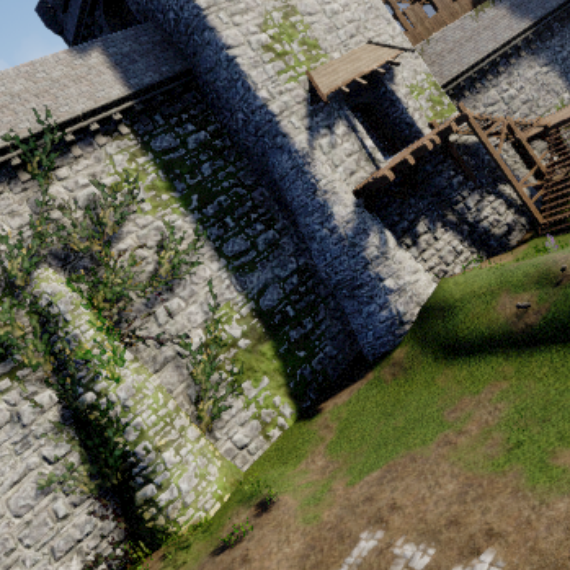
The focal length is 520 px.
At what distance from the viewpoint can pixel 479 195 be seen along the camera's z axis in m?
23.2

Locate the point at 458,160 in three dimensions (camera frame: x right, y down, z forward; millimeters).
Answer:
(7776, -5687, 23116)

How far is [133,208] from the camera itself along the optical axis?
18992 millimetres

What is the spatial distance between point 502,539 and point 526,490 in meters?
1.26

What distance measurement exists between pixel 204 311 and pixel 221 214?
388cm

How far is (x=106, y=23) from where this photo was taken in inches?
910

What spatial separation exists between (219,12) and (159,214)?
324 inches

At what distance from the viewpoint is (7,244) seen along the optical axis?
53.9ft

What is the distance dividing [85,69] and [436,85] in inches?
626

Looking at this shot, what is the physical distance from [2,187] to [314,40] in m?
13.5

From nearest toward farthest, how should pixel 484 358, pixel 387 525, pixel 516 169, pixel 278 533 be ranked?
1. pixel 387 525
2. pixel 278 533
3. pixel 484 358
4. pixel 516 169

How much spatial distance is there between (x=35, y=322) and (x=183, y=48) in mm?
12032

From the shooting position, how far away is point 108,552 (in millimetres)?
17006

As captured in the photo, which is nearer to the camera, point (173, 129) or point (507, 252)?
point (173, 129)

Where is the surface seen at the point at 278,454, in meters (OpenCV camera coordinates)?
(-0.27, 5.65, 19.29)

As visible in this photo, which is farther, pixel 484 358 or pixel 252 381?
pixel 252 381

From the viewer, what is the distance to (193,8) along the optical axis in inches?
730

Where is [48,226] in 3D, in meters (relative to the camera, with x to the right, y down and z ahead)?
(-7.93, -2.03, 17.18)

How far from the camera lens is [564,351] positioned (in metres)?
14.3

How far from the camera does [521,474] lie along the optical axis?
11.9 meters

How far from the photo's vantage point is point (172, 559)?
1600cm

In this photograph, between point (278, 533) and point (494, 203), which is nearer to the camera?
point (278, 533)

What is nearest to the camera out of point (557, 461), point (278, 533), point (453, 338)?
point (557, 461)
